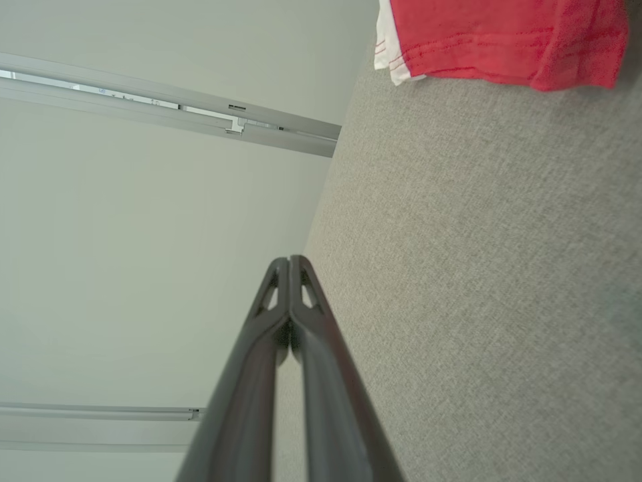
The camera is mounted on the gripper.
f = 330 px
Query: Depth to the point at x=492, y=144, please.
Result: 18.0 centimetres
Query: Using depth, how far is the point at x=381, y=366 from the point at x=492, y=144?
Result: 15.8 centimetres
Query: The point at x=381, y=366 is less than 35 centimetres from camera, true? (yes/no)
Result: Yes
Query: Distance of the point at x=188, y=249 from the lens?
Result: 79.5 centimetres
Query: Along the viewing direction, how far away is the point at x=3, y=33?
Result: 49.4 centimetres
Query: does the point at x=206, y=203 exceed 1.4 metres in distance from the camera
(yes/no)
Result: No
